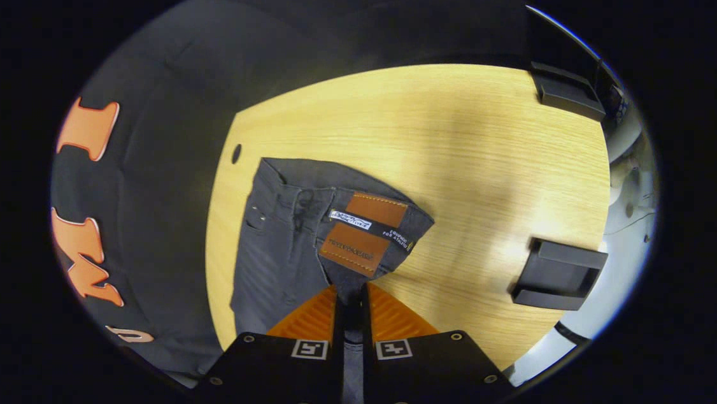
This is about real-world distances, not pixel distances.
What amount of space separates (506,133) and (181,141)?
66.6cm

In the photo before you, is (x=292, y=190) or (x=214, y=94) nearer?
(x=292, y=190)

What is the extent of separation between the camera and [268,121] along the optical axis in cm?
35.6

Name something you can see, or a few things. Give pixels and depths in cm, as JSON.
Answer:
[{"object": "wooden table", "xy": [482, 158], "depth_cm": 15.4}]

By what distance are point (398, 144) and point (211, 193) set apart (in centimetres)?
57.7

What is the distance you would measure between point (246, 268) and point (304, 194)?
21.0cm

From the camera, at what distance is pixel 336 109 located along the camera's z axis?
0.26 m

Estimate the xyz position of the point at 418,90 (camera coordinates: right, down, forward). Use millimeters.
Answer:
(71, -145, 195)

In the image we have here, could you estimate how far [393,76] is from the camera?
216 millimetres

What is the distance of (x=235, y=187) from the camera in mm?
388

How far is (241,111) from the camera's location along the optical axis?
0.48 meters

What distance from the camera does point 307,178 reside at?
9.72 inches

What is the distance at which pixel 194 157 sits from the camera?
428 millimetres

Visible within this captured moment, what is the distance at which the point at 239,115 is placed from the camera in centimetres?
47.6

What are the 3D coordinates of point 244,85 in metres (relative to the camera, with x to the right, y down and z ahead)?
(-0.350, -0.416, 0.467)

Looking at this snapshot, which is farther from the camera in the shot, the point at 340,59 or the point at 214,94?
the point at 340,59

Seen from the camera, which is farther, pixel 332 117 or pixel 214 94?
pixel 214 94

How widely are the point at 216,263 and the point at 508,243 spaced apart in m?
0.61
